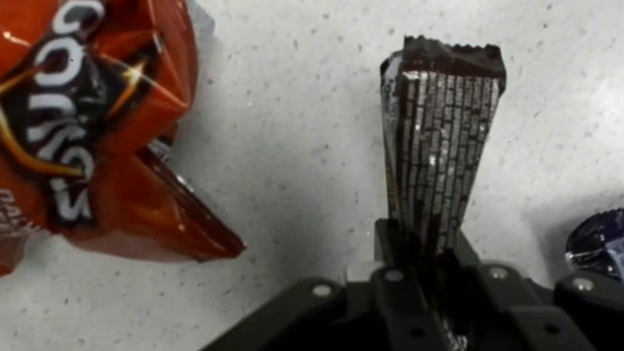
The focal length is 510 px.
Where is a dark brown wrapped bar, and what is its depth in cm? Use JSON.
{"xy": [449, 138], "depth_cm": 13.3}
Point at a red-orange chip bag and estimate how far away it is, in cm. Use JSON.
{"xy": [47, 127], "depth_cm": 14.2}
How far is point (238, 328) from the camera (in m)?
0.106
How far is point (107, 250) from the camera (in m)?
0.170
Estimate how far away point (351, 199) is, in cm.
21.5
